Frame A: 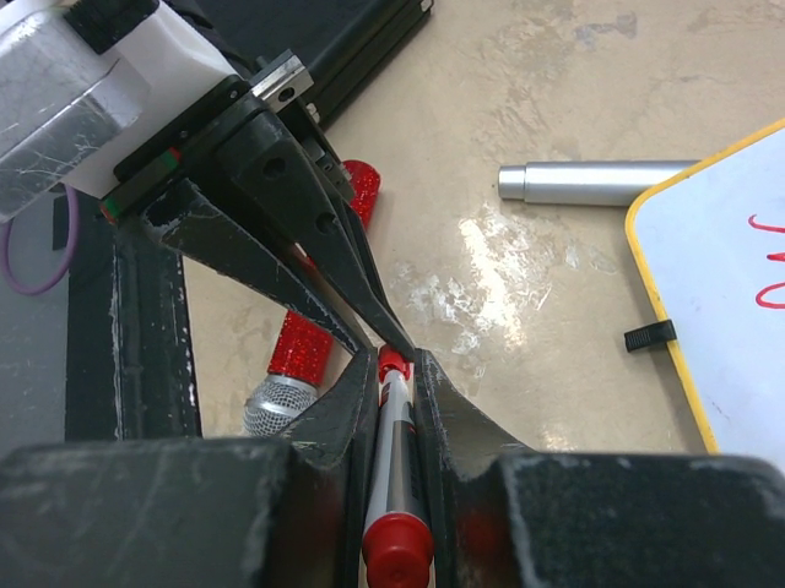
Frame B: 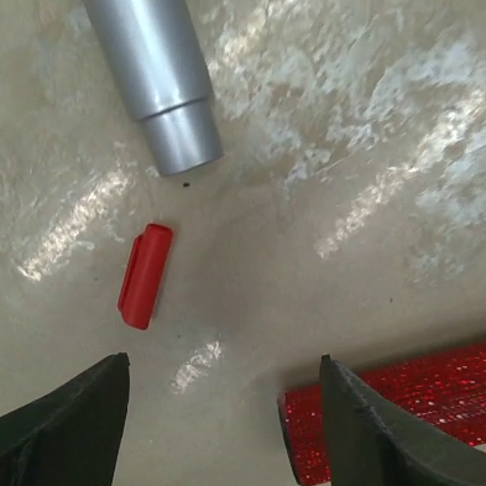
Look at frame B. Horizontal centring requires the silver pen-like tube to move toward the right.
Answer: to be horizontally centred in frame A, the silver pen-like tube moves left.
